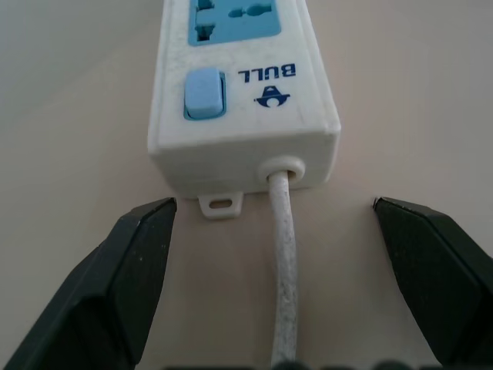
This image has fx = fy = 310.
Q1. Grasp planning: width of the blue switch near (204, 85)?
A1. 1.1 cm.

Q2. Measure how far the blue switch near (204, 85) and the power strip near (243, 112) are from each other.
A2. 1.4 cm.

